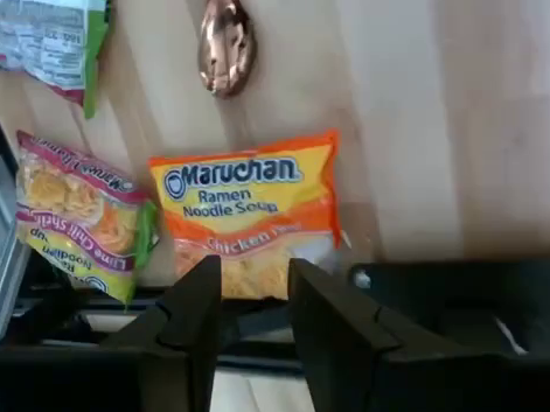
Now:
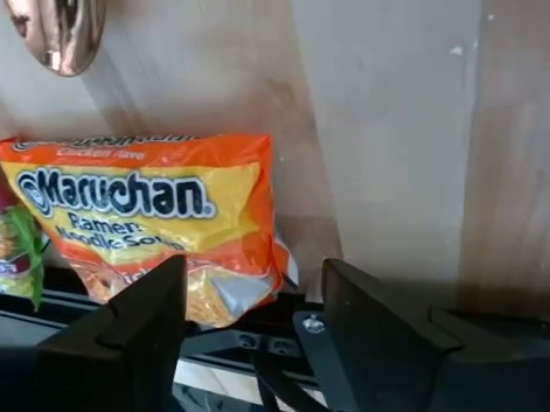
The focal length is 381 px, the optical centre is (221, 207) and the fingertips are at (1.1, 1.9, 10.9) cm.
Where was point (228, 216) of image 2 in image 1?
[311, 179]
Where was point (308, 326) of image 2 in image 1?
[361, 279]
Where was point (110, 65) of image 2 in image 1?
[241, 108]
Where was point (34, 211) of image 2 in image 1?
[166, 200]
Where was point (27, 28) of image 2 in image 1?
[214, 65]
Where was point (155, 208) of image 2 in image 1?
[264, 176]
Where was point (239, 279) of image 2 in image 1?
[313, 237]
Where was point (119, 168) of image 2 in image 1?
[241, 158]
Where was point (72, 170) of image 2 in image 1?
[208, 163]
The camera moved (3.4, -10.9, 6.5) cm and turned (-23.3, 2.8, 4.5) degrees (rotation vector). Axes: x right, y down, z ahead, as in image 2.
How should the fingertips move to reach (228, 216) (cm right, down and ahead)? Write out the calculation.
In image 1: (311, 179)
Lens distortion: small
With the camera's turn undone = (311, 179) rotated by (23.3, -2.8, -4.5) degrees = (292, 3)
Parallax in y = 3 - 216 = -213 px
Pixels from centre = 3 - 207 = -204 px
Depth = (focal length * move down - pixels from centre * move ahead) / parallax = (381 * (-10.9) - (-204) * 6.5) / (-213) = (-4152.9 - (-1326)) / (-213) = -2826.9 / (-213) = 13.3 cm
Right of the camera = (x - centre x) * depth / focal length = (228 - 221) * 13.3 / 381 = 0.2 cm
Down from the camera = (y - centre y) * depth / focal length = (216 - 207) * 13.3 / 381 = 0.3 cm
From the fingertips = (right, down, depth) - fingertips = (0.2, 0.3, 13.3) - (1.1, 1.9, 10.9) = (-0.9, -1.6, 2.4) cm
Between the fingers? no
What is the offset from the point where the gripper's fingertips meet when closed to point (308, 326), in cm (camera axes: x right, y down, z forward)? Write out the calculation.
In image 1: (361, 279)
Lens distortion: small
With the camera's turn undone = (361, 279) rotated by (23.3, -2.8, -4.5) degrees = (341, 111)
Parallax in y = 111 - 326 = -215 px
Pixels from centre = 111 - 207 = -96 px
Depth = (focal length * move down - pixels from centre * move ahead) / parallax = (381 * (-10.9) - (-96) * 6.5) / (-215) = (-4152.9 - (-624)) / (-215) = -3528.9 / (-215) = 16.4 cm
Right of the camera = (x - centre x) * depth / focal length = (308 - 221) * 16.4 / 381 = 3.7 cm
Down from the camera = (y - centre y) * depth / focal length = (326 - 207) * 16.4 / 381 = 5.1 cm
From the fingertips = (right, down, depth) - fingertips = (3.7, 5.1, 16.4) - (1.1, 1.9, 10.9) = (2.6, 3.2, 5.5) cm
Between the fingers? no
